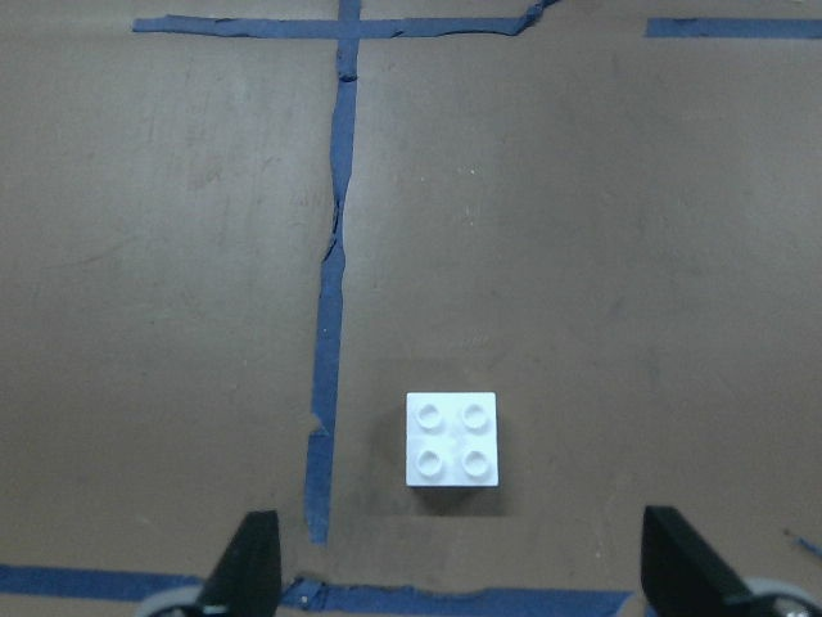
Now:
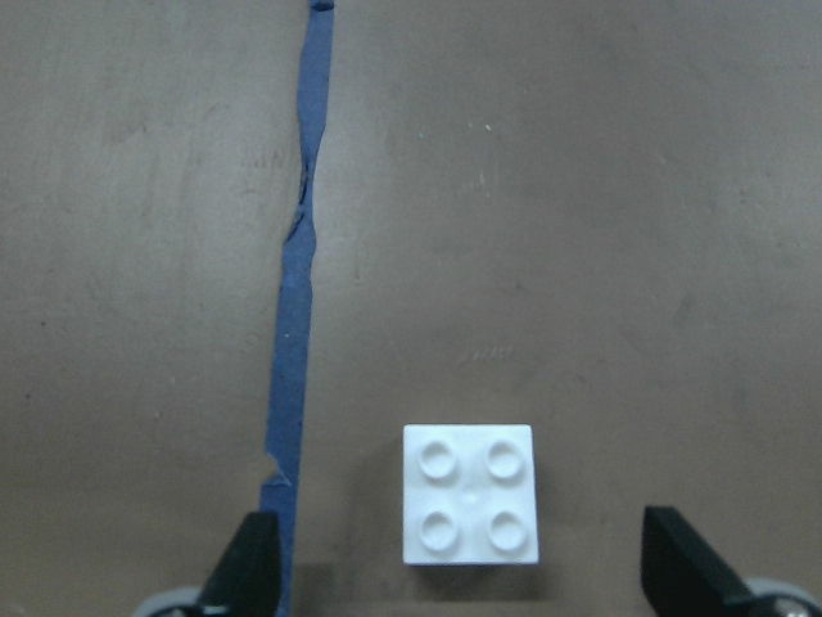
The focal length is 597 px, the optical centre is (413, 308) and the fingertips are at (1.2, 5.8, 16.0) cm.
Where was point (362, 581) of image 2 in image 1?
[380, 501]
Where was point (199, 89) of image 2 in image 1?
[258, 146]
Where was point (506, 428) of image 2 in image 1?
[478, 395]
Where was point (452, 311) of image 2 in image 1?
[444, 311]
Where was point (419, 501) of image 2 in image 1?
[417, 444]
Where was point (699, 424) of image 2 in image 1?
[623, 393]
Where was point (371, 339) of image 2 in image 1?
[385, 332]
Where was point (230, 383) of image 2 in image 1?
[285, 364]
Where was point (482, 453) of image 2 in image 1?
[460, 412]
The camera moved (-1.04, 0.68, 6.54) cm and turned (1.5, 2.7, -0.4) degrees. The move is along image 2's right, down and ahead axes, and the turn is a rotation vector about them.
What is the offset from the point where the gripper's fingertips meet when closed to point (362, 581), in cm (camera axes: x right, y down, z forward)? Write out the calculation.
Same point in image 1: (380, 501)
Lens distortion: small
Corrected for the turn = (380, 501) rotated by (-1.5, -2.7, 0.4) degrees = (350, 519)
Disparity in y = 519 - 581 = -62 px
Pixels from centre = 519 - 308 = 211 px
Depth = (focal length × move down - pixels from centre × move ahead) / disparity = (597 × 0.68 - 211 × 6.54) / (-62) = (405.96 - 1379.94) / (-62) = -973.98 / (-62) = 15.7 cm
Right of the camera = (x - centre x) × depth / focal length = (362 - 413) × 15.7 / 597 = -1.3 cm
Down from the camera = (y - centre y) × depth / focal length = (581 - 308) × 15.7 / 597 = 7.2 cm
Offset = (right, down, depth) - fingertips = (-1.3, 7.2, 15.7) - (1.2, 5.8, 16.0) = (-2.5, 1.4, -0.3) cm
If I closed now, would that point be between the fingertips? maybe
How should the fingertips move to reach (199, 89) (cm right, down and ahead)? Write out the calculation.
Same point in image 1: (258, 146)
Lens distortion: small
Corrected for the turn = (258, 146) rotated by (-1.5, -2.7, 0.4) degrees = (230, 159)
Disparity in y = 159 - 89 = 70 px
Pixels from centre = 159 - 308 = -149 px
Depth = (focal length × move down - pixels from centre × move ahead) / disparity = (597 × 0.68 - (-149) × 6.54) / 70 = (405.96 - (-974.46)) / 70 = 1380.42 / 70 = 19.7 cm
Right of the camera = (x - centre x) × depth / focal length = (199 - 413) × 19.7 / 597 = -7.1 cm
Down from the camera = (y - centre y) × depth / focal length = (89 - 308) × 19.7 / 597 = -7.2 cm
Offset = (right, down, depth) - fingertips = (-7.1, -7.2, 19.7) - (1.2, 5.8, 16.0) = (-8.3, -13.0, 3.7) cm
If I closed now, would that point be between the fingertips? no
